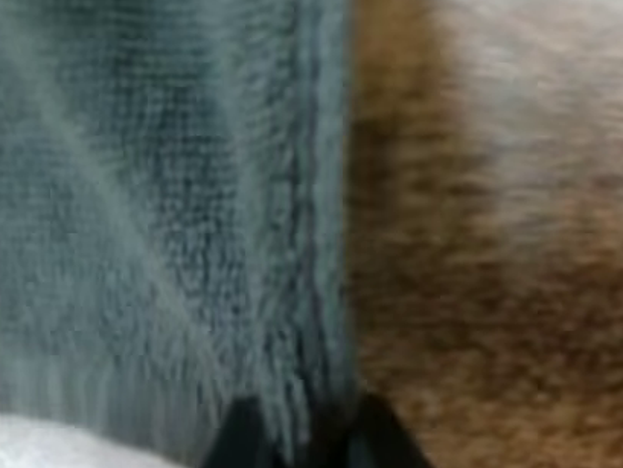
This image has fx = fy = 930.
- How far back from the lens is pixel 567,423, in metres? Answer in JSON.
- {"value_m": 0.119}
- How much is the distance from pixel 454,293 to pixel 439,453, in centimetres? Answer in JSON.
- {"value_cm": 2.2}
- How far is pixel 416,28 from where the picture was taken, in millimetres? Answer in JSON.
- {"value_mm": 115}
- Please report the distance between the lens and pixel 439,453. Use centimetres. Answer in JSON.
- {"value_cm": 12.5}
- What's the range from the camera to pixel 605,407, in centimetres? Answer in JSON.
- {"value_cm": 11.7}
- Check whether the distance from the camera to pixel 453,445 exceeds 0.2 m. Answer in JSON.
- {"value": false}
